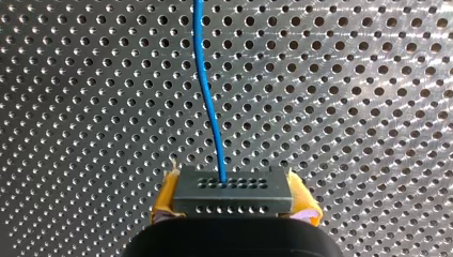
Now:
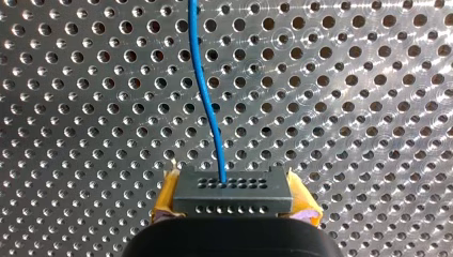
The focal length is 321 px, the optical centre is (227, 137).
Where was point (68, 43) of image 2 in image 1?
[128, 111]
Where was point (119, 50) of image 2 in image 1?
[162, 118]
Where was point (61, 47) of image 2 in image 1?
[123, 113]
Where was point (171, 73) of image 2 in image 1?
[198, 135]
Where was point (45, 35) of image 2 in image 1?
[112, 105]
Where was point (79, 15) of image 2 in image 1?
[137, 94]
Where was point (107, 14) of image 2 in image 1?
[156, 95]
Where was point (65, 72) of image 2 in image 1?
[124, 129]
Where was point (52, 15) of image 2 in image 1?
[119, 93]
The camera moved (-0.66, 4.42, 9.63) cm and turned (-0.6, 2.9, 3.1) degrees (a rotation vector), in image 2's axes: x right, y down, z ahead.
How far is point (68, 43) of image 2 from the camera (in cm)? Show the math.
In image 1: (128, 111)
Lens distortion: small
With the camera's turn undone = (128, 111) rotated by (0.6, -2.9, -3.1) degrees = (108, 113)
Disparity in y = 113 - 43 = 70 px
Pixels from centre = 113 - 137 = -24 px
Depth = (focal length × move down - pixels from centre × move ahead) / disparity = (321 × 4.42 - (-24) × 9.63) / 70 = (1418.82 - (-231.12)) / 70 = 1649.94 / 70 = 23.6 cm
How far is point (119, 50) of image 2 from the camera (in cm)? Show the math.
In image 1: (162, 118)
Lens distortion: small
With the camera's turn undone = (162, 118) rotated by (0.6, -2.9, -3.1) degrees = (144, 118)
Disparity in y = 118 - 50 = 68 px
Pixels from centre = 118 - 137 = -19 px
Depth = (focal length × move down - pixels from centre × move ahead) / disparity = (321 × 4.42 - (-19) × 9.63) / 68 = (1418.82 - (-182.97)) / 68 = 1601.79 / 68 = 23.6 cm
